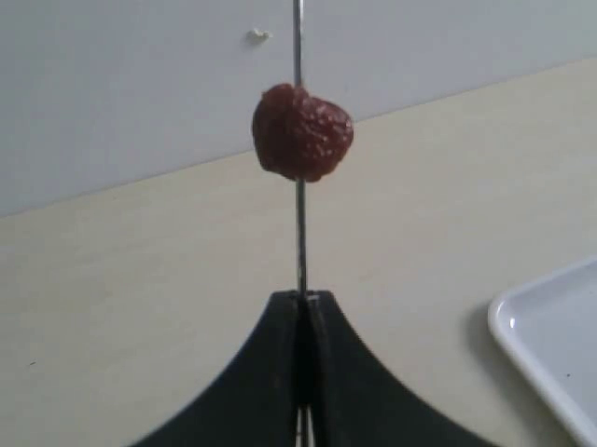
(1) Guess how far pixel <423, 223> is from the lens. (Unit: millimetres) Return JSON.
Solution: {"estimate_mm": 400}
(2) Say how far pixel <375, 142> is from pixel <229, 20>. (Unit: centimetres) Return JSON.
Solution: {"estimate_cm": 19.5}
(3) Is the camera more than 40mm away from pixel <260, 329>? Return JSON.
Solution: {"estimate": true}
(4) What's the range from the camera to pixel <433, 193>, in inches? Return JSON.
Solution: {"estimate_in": 16.9}
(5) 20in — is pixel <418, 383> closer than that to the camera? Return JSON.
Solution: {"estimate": true}
